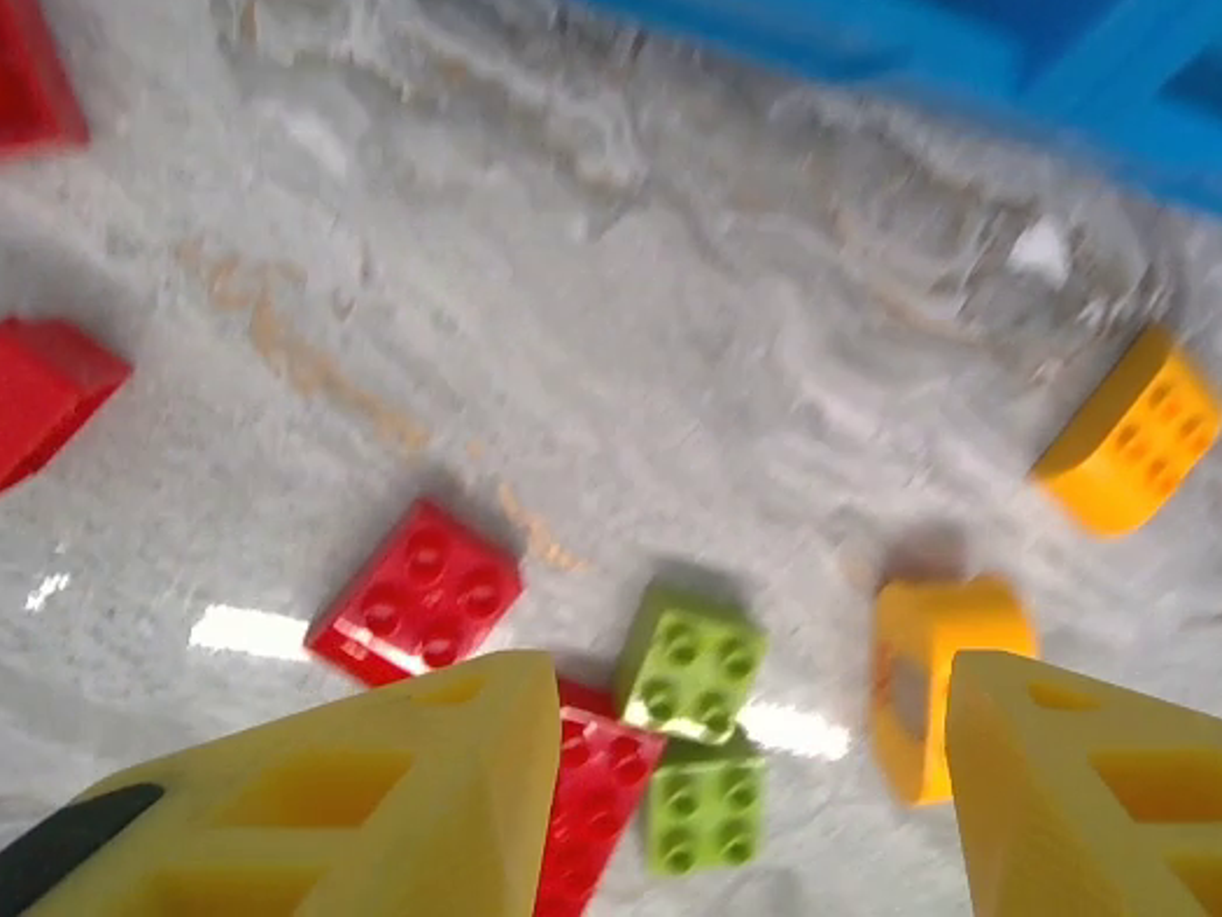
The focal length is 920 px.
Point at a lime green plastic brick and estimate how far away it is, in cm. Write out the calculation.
Position in the image: (693, 649)
Endpoints: (662, 734), (712, 602)
Size in pixels = √((712 − 662)² + (734 − 602)²) = 141 px
Actual size ≈ 3.6 cm
Depth = focal length × actual size / size in pixels = 920 × 3.6 / 141 = 23.5 cm
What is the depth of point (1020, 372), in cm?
27.8
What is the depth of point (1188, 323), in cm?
29.5
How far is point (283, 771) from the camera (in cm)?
6.9
